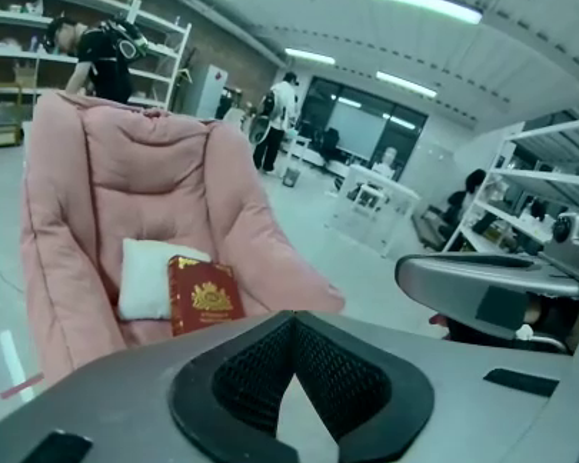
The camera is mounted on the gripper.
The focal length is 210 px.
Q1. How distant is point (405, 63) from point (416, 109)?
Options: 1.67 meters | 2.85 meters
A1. 1.67 meters

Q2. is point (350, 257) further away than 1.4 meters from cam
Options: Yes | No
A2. Yes

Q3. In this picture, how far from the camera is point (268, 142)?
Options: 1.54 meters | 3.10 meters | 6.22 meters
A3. 3.10 meters

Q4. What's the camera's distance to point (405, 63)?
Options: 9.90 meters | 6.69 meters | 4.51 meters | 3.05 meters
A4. 3.05 meters

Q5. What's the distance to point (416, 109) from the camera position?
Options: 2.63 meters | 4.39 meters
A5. 4.39 meters

